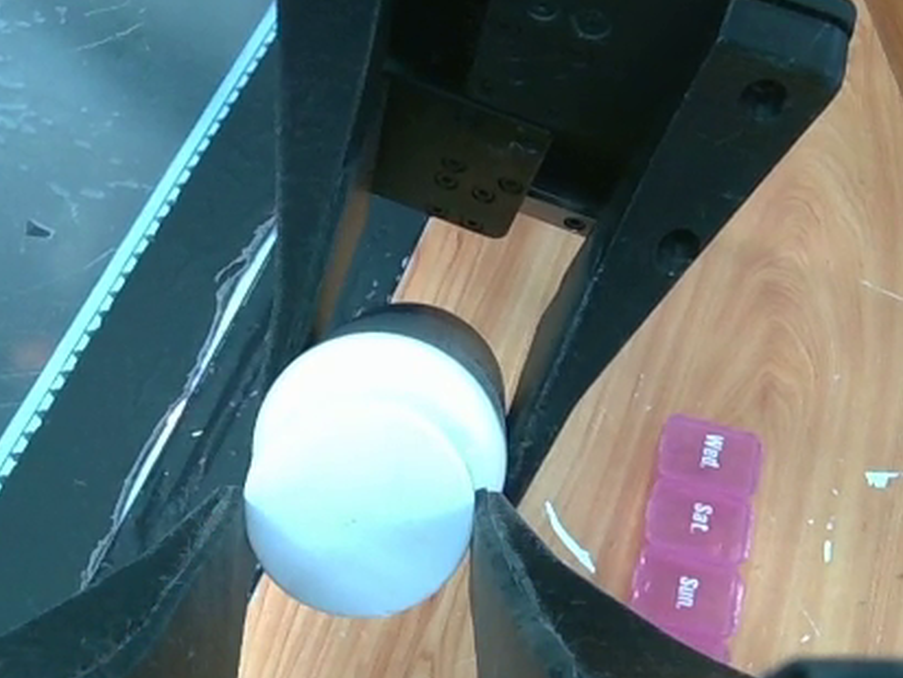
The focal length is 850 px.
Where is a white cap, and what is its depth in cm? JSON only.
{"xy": [377, 436], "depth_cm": 13.7}
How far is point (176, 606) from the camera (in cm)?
9.5
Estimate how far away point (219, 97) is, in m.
0.435
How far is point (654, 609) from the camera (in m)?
0.318
